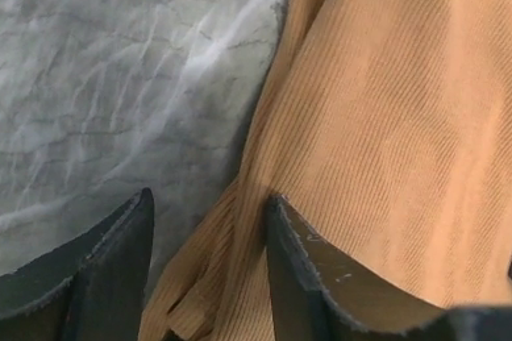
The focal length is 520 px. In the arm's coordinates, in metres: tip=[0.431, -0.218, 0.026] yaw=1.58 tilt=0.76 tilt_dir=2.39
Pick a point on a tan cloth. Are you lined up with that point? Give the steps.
Tan cloth: at (438, 100)
Spot straight below the gripper: (187, 189)
Offset right in the picture ≈ 0.074 m
Offset up in the picture ≈ 0.025 m
Picture right, in the arm's axes = (cos(yaw), sin(yaw)) = (cos(1.58), sin(1.58)) = (-0.009, 1.000)
Picture up, in the arm's axes = (-sin(yaw), cos(yaw)) = (-1.000, -0.009)
Move = offset right × picture right + offset up × picture up = 0.074 × (-0.009, 1.000) + 0.025 × (-1.000, -0.009) = (-0.026, 0.074) m
Goal = tip + move = (0.431, -0.218) + (-0.026, 0.074) = (0.405, -0.144) m
Distance to move = √((-0.026)² + 0.074²) = 0.078 m
Lined up (within 0.02 m)? 0.078 ≥ 0.02, so no
